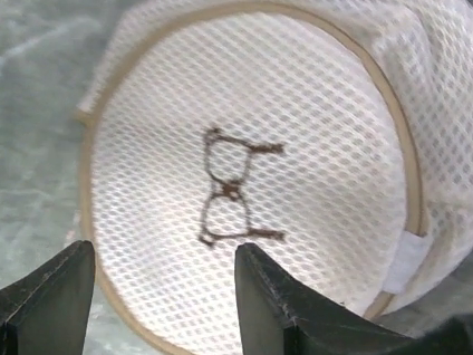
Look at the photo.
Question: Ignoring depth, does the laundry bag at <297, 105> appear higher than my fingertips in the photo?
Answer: yes

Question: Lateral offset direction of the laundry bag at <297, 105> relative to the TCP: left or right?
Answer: right

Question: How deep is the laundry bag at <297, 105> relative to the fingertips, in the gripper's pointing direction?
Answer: 3.0 in

